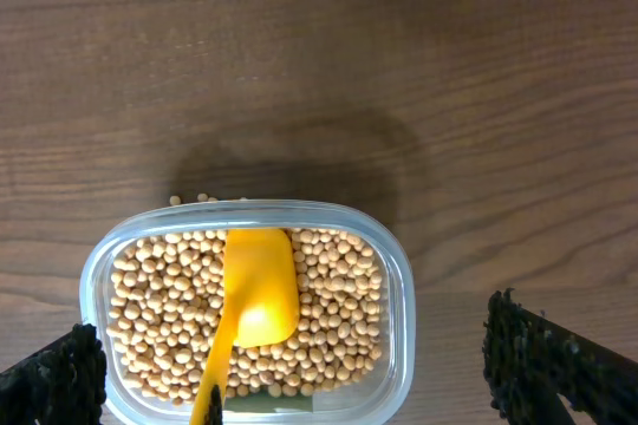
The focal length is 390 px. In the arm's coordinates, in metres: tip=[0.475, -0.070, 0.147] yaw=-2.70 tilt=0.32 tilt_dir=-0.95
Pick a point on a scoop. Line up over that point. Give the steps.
Scoop: at (261, 299)
Spot straight below the gripper: (292, 255)
Gap right in the image ≈ -0.013 m
Gap up in the image ≈ -0.017 m
Image right, in the arm's axes = (cos(yaw), sin(yaw)) = (cos(-2.70), sin(-2.70)) = (-0.904, -0.427)
Image up, in the arm's axes = (-sin(yaw), cos(yaw)) = (0.427, -0.904)
Move = gap right * image right + gap up * image up = -0.013 * (-0.904, -0.427) + (-0.017) * (0.427, -0.904) = (0.004, 0.021) m
Goal = tip + move = (0.475, -0.070) + (0.004, 0.021) = (0.479, -0.049) m
Distance to move = sqrt(0.004^2 + 0.021^2) = 0.021 m
Lined up before moving (within 0.02 m)? 0.021 >= 0.02, so no
